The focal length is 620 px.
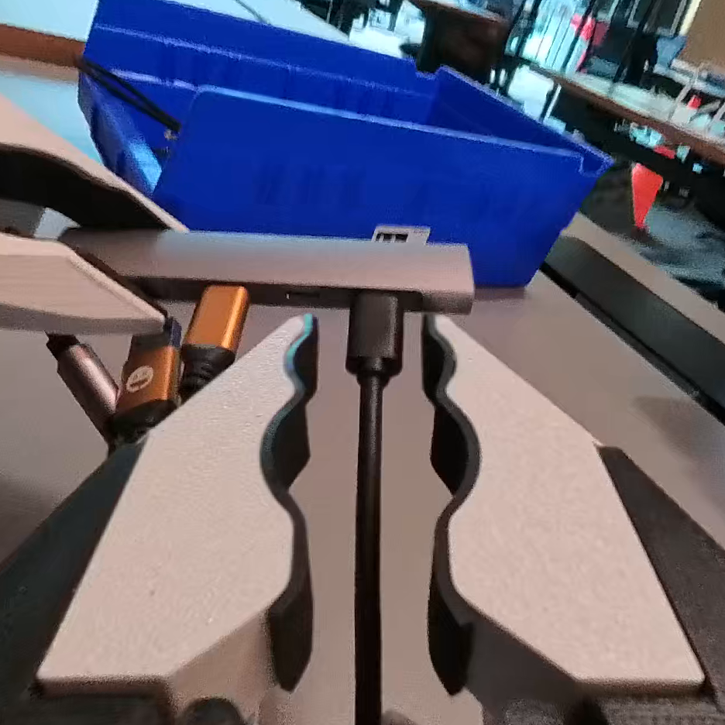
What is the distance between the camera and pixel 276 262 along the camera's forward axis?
0.15m

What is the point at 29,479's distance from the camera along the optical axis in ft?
0.68

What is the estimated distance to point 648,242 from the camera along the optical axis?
3.46 metres

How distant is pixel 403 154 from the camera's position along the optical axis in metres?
0.33

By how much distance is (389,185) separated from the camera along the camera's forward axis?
0.35 m

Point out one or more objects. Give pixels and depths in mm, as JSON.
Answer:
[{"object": "black plug", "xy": [374, 324], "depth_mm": 139}]

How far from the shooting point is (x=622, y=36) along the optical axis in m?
3.78

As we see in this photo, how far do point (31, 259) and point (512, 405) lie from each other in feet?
0.35

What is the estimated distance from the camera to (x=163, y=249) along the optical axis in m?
0.16

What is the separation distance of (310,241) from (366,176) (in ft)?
0.63

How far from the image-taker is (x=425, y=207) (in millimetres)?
368

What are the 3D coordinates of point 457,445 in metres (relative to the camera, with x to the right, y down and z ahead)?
(0.015, 0.013, 0.100)

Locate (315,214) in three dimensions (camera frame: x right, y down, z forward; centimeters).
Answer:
(-2.5, -7.9, 33.9)
